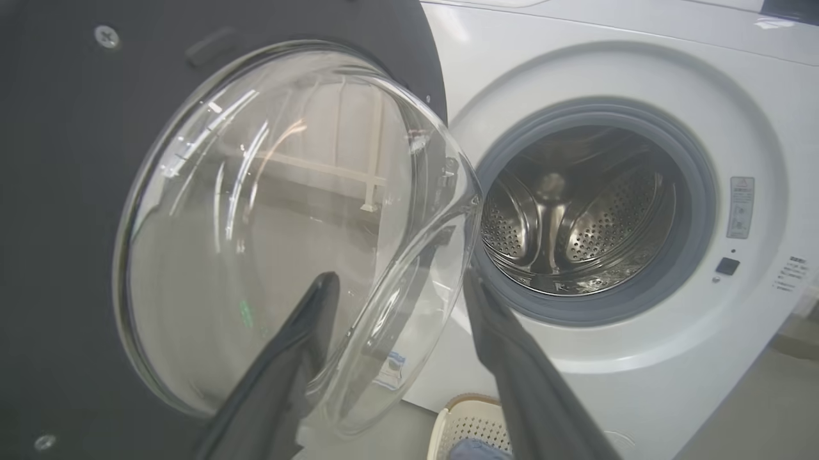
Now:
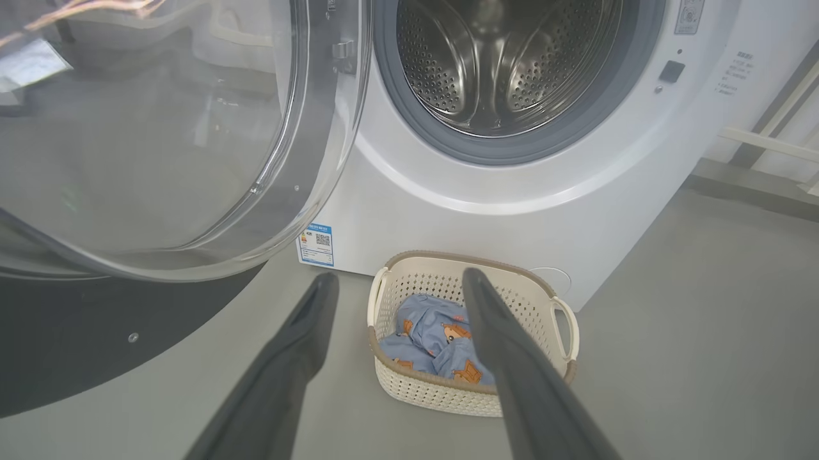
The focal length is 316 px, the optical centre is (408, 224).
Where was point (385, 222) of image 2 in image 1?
[447, 359]
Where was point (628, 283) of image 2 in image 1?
[702, 459]
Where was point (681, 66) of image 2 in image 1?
[736, 263]
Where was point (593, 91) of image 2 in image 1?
[652, 272]
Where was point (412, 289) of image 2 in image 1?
[466, 432]
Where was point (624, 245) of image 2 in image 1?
[694, 422]
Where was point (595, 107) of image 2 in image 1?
[655, 286]
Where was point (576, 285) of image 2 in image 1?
[642, 458]
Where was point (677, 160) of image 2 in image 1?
[742, 345]
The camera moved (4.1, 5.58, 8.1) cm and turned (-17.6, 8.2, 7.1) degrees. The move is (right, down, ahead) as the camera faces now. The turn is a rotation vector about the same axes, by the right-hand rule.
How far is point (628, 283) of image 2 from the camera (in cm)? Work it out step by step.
Same point in image 1: (702, 459)
Lens distortion: too large to triangulate
Depth ≈ 71.4 cm
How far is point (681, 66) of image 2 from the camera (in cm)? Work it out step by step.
Same point in image 1: (736, 263)
Lens distortion: too large to triangulate
Depth ≈ 34.5 cm
